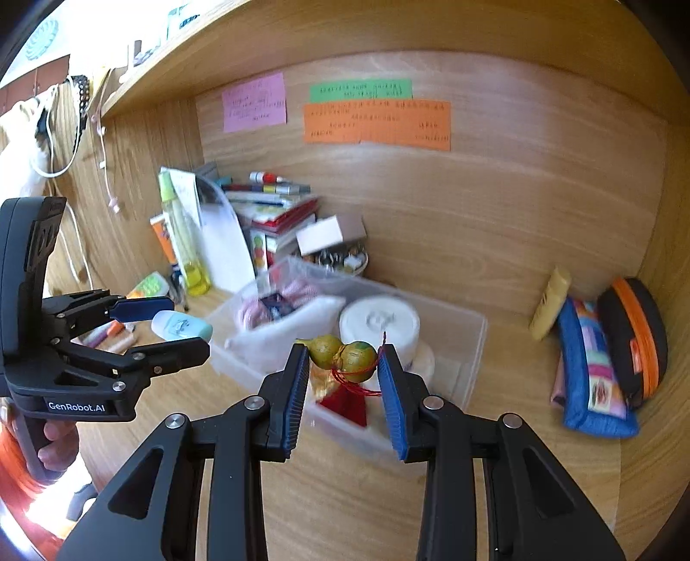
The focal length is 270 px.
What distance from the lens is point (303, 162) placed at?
14.88 inches

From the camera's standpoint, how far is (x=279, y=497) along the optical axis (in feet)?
0.57

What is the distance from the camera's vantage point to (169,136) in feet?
1.22

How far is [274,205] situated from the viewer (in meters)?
0.34

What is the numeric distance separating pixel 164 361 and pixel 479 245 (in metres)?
0.36

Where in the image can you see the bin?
[470, 341]

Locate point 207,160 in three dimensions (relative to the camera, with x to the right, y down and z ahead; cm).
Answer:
(-27.8, -26.5, 46.2)

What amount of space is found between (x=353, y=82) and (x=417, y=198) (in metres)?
0.18

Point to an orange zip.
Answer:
(634,341)

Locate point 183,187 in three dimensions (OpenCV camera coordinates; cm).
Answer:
(-21.1, -13.3, 29.5)

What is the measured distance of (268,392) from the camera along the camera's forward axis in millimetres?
84

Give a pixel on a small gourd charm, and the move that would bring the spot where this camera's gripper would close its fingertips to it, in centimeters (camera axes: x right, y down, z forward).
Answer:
(343, 351), offset (0.0, -0.7, -1.1)

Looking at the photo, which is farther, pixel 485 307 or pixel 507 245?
pixel 485 307

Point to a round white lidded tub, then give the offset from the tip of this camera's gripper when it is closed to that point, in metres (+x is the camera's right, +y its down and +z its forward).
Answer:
(379,322), offset (0.030, -0.009, 0.080)

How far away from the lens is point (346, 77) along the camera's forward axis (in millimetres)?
271

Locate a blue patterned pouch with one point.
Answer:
(591,370)

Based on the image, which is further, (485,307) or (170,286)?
(170,286)

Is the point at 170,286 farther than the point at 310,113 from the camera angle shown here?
Yes

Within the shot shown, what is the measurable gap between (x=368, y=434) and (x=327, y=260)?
24.6 cm

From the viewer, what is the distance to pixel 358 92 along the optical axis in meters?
0.28

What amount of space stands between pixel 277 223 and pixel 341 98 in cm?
19.4

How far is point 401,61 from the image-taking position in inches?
9.05

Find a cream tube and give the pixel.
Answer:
(549, 302)
